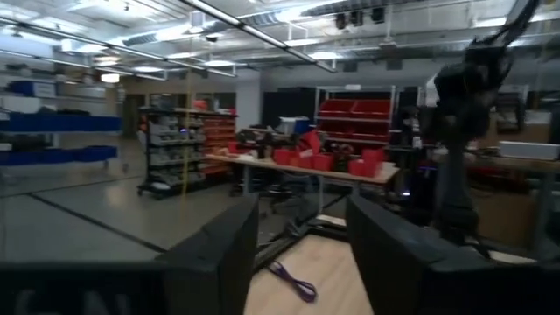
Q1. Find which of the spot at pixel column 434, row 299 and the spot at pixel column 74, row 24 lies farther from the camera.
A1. The spot at pixel column 74, row 24.

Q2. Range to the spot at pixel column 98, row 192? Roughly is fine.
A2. 14 feet.

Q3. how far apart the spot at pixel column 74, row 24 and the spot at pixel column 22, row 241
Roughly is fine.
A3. 13 feet.

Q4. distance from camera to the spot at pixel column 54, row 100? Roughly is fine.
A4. 16 feet.

